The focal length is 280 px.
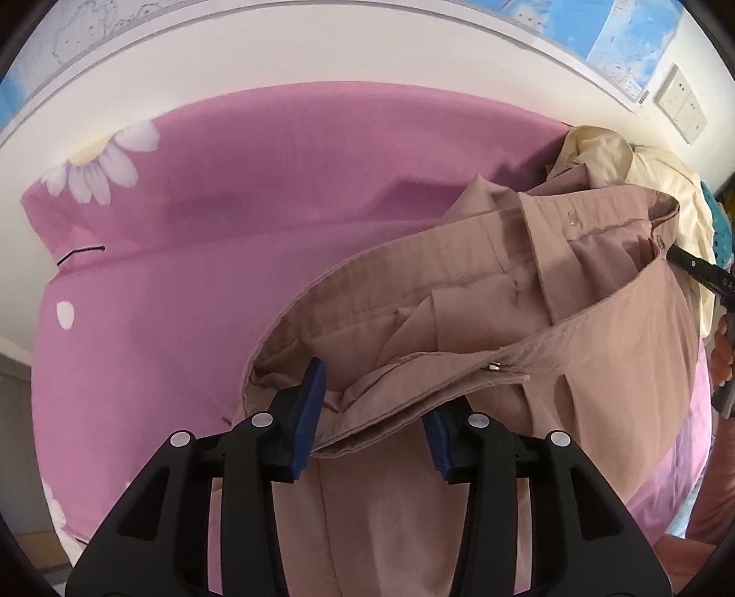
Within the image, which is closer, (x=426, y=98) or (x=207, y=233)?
(x=426, y=98)

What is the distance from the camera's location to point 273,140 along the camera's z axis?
0.195 metres

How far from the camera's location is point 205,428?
5.19 inches

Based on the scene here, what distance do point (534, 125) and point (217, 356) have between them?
0.340 meters

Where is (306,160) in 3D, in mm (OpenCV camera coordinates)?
(-52, -119, 217)

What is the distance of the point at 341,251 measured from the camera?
0.184 m

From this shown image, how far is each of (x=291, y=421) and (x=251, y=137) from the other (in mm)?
210

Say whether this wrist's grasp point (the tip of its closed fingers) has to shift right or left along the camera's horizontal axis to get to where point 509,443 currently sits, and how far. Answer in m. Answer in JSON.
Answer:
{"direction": "right", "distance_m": 0.039}

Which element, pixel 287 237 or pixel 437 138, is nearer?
pixel 287 237

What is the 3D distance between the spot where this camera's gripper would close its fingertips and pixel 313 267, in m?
0.080

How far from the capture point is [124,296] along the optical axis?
0.151 metres

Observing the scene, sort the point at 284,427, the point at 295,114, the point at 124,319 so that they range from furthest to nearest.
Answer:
the point at 295,114 → the point at 124,319 → the point at 284,427

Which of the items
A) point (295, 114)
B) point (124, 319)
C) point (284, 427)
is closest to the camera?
point (284, 427)

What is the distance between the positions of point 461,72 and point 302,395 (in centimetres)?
26.2

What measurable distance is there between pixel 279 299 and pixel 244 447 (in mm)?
112

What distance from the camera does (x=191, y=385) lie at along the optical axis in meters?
0.140

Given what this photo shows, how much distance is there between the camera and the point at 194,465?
58 millimetres

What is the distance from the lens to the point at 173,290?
15.9 centimetres

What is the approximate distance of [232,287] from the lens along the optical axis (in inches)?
6.50

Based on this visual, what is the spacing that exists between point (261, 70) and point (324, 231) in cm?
13.5

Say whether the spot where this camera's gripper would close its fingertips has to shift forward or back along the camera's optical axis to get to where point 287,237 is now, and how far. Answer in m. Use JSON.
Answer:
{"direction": "forward", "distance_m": 0.055}

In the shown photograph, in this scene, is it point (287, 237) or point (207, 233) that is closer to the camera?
point (287, 237)

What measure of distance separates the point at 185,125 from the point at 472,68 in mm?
239

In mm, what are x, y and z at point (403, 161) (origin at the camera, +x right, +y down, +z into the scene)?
(33, -126, 236)

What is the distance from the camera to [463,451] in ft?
0.221

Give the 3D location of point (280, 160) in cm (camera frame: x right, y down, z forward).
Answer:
(-7.3, -11.7, 21.2)

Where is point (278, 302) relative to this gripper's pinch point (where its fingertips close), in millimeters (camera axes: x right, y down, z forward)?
(-53, -33, 35)
